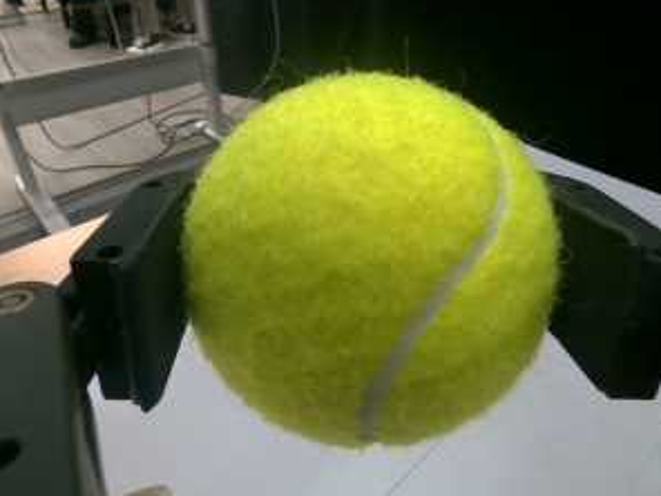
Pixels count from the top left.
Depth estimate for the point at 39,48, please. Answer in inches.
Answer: Roughly 128.7 inches.
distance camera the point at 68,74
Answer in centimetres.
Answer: Roughly 161.3 centimetres.
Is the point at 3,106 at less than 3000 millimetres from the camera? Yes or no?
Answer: Yes.
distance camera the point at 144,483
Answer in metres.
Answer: Roughly 0.261 metres.
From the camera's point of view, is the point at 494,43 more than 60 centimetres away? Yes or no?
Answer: Yes.
